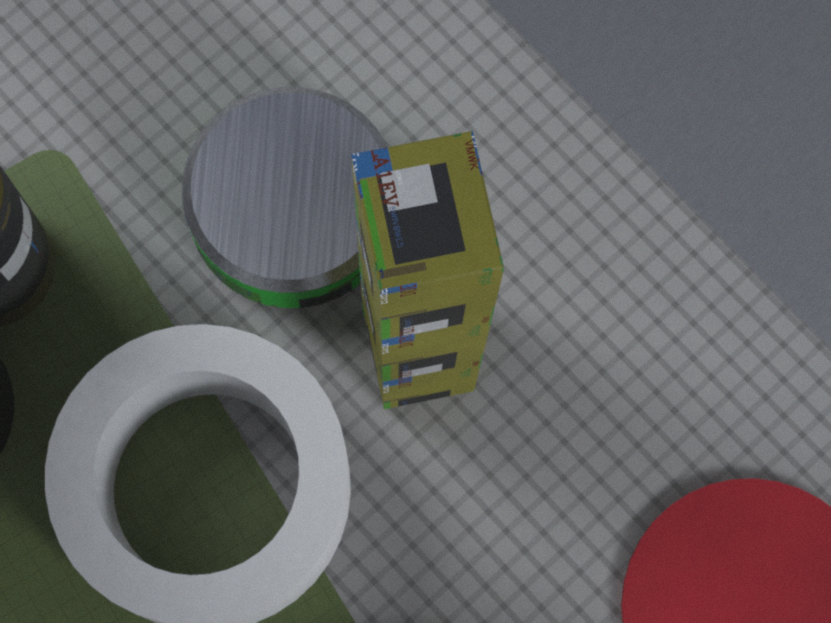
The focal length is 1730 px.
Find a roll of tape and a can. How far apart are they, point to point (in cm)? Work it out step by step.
Roll of tape: pixel (158, 385), depth ≈ 65.5 cm
Can: pixel (279, 195), depth ≈ 67.7 cm
Offset in the image plane ≈ 8.5 cm
Depth offset = 67.7 - 65.5 = 2.2 cm
Total distance = sqrt(offset in the image plane^2 + depth offset^2) = sqrt(8.5^2 + 2.2^2) = 8.8 cm
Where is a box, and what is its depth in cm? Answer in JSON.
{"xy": [426, 266], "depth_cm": 50.7}
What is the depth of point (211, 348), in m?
0.649
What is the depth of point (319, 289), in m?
0.675
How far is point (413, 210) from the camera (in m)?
0.510
